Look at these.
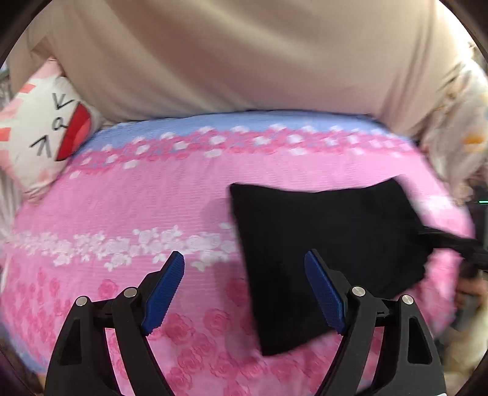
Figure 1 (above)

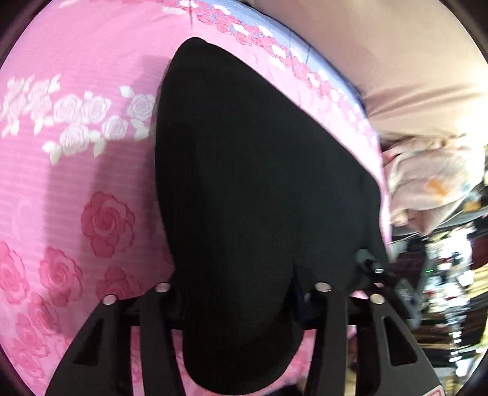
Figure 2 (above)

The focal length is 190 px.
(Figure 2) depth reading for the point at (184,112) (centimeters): 10.5
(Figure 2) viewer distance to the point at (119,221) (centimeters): 10.3
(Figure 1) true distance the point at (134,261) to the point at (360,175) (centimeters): 47.6
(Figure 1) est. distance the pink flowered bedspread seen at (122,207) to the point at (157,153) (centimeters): 16.5
